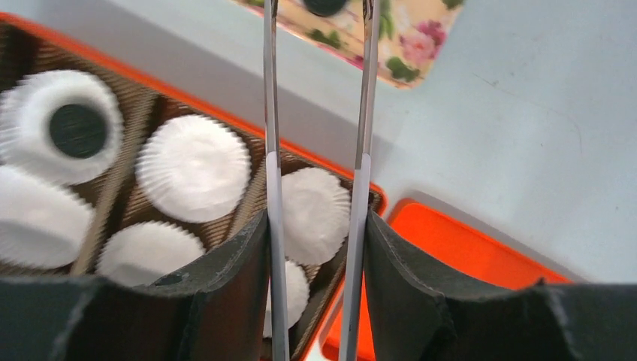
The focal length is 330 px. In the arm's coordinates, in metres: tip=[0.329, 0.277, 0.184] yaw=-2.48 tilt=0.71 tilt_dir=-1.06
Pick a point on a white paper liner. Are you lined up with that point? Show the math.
White paper liner: at (193, 163)
Where the gripper would land, going straight down: (297, 167)
Gap right in the picture: about -0.094 m
Gap up in the picture: about 0.003 m
Picture right, in the arm's axes = (cos(yaw), sin(yaw)) = (cos(-2.48), sin(-2.48)) = (-0.789, -0.614)
Picture up, in the arm's axes = (-sin(yaw), cos(yaw)) = (0.614, -0.789)
Move = gap right * picture right + gap up * picture up = -0.094 * (-0.789, -0.614) + 0.003 * (0.614, -0.789) = (0.076, 0.055) m
Target = tip + move = (0.329, 0.277) + (0.076, 0.055) = (0.405, 0.332) m
Length of the move = sqrt(0.076^2 + 0.055^2) = 0.094 m
Lined up (within 0.02 m)? 0.094 >= 0.02, so no
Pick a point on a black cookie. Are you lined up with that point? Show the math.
Black cookie: at (78, 131)
Where the gripper would land, going straight down: (297, 167)
Gap right in the picture: about -0.184 m
Gap up in the picture: about 0.034 m
Picture right, in the arm's axes = (cos(yaw), sin(yaw)) = (cos(-2.48), sin(-2.48)) = (-0.789, -0.614)
Picture up, in the arm's axes = (-sin(yaw), cos(yaw)) = (0.614, -0.789)
Move = gap right * picture right + gap up * picture up = -0.184 * (-0.789, -0.614) + 0.034 * (0.614, -0.789) = (0.166, 0.086) m
Target = tip + move = (0.329, 0.277) + (0.166, 0.086) = (0.495, 0.363) m
Length of the move = sqrt(0.166^2 + 0.086^2) = 0.187 m
Lined up (within 0.02 m)? 0.187 >= 0.02, so no
